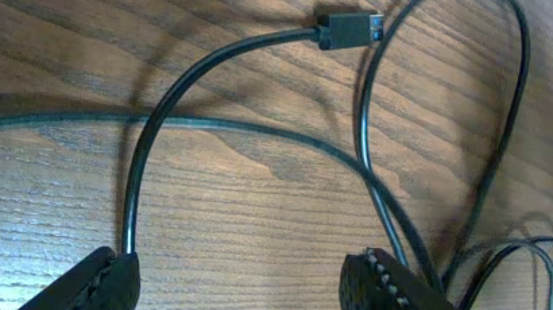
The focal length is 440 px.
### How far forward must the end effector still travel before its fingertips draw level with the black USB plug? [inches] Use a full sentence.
The along-axis distance from the fingertips to the black USB plug works out to 4.7 inches.

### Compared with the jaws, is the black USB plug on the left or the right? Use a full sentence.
Aligning the TCP with the black USB plug requires a shift to the right.

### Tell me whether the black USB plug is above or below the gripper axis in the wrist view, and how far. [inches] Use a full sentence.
In the gripper's frame, the black USB plug sits relative to its pointing line, up or down, at 0.9 inches up.

